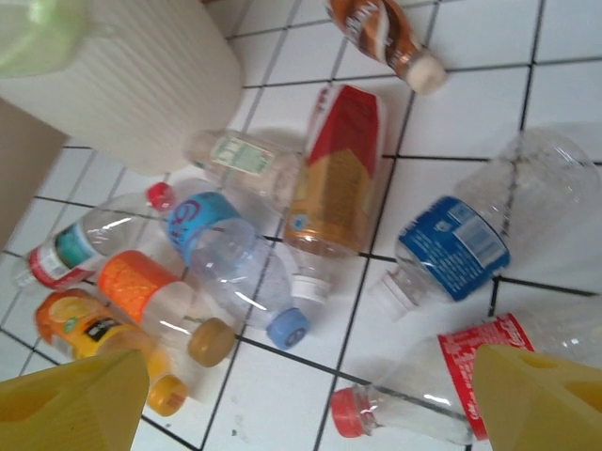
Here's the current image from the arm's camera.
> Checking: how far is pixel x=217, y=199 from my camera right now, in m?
0.350 meters
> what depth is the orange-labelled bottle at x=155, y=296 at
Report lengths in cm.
33.6 centimeters
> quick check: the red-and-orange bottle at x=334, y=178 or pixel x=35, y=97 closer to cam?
the red-and-orange bottle at x=334, y=178
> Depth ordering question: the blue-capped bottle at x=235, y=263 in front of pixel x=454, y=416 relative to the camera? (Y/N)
N
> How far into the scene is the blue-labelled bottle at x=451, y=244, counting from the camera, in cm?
23.4 centimeters
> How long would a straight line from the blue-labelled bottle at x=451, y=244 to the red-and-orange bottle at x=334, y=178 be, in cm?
10.2 centimeters
